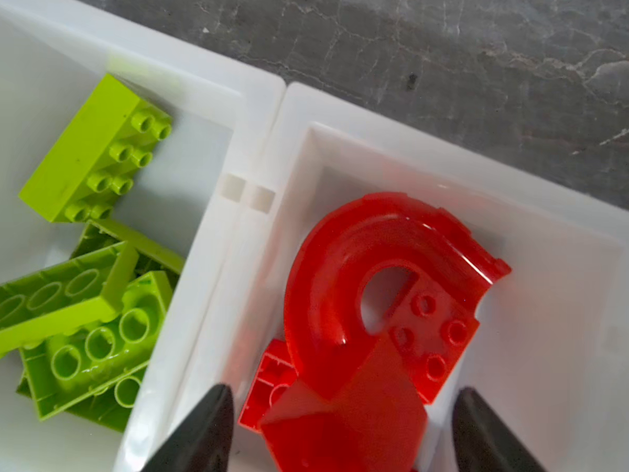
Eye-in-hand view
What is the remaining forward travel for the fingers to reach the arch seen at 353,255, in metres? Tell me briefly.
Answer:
Roughly 0.04 meters ahead of the tips.
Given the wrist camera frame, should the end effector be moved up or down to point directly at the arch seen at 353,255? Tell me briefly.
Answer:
Needs to go up.
